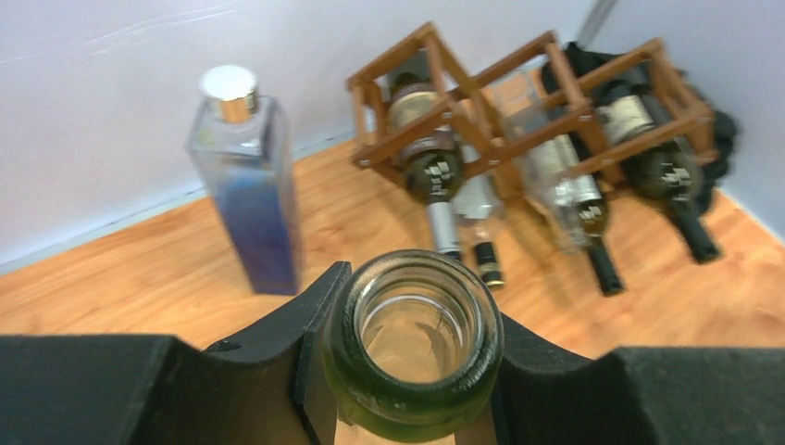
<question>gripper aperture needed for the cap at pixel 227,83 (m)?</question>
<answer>Maybe 0.033 m.</answer>
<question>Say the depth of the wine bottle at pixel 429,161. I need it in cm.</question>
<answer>42.6 cm from the camera.</answer>
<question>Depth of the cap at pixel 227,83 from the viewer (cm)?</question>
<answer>26.0 cm.</answer>
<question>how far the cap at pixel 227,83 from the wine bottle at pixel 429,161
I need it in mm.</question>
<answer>Roughly 221 mm.</answer>
